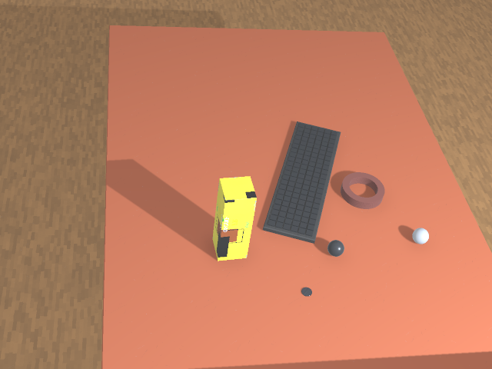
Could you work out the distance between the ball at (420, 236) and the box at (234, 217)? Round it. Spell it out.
forty-nine centimetres
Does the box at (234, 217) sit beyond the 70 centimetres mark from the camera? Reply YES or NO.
YES
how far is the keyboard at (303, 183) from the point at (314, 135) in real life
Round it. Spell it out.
twenty centimetres
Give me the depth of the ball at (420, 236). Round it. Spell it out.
one hundred sixty-eight centimetres
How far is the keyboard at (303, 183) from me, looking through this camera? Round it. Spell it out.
one hundred seventy-nine centimetres
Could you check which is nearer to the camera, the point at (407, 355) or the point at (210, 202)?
the point at (407, 355)
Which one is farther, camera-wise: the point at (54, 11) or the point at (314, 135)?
the point at (54, 11)
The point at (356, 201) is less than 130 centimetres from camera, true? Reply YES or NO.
NO
